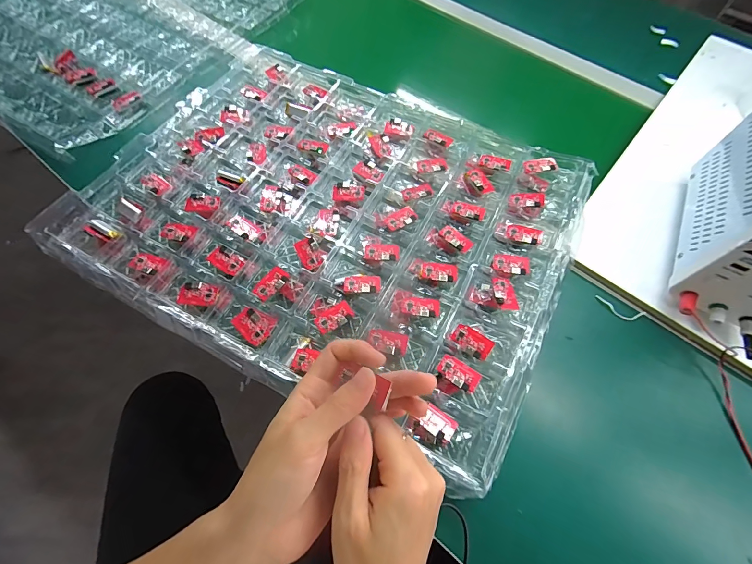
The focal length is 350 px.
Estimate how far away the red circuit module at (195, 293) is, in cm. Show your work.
Endpoints: (178, 292), (219, 296)
Real span: about 3.9 cm
Apparent span = sqrt((219 - 178)^2 + (296 - 292)^2) = 41 px
Depth = focal length * real span / apparent span = 350 * 3.9 / 41 = 33.3 cm
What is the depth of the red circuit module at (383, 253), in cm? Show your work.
Endpoints: (363, 252), (399, 252)
Real span: about 3.8 cm
Apparent span = 399 - 363 = 36 px
Depth = focal length * real span / apparent span = 350 * 3.8 / 36 = 36.9 cm
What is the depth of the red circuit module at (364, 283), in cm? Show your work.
Endpoints: (342, 285), (381, 284)
Real span: about 3.9 cm
Apparent span = sqrt((381 - 342)^2 + (285 - 284)^2) = 39 px
Depth = focal length * real span / apparent span = 350 * 3.9 / 39 = 35.0 cm
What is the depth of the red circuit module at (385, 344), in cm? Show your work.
Endpoints: (367, 338), (407, 347)
Real span: about 3.8 cm
Apparent span = sqrt((407 - 367)^2 + (347 - 338)^2) = 41 px
Depth = focal length * real span / apparent span = 350 * 3.8 / 41 = 32.4 cm
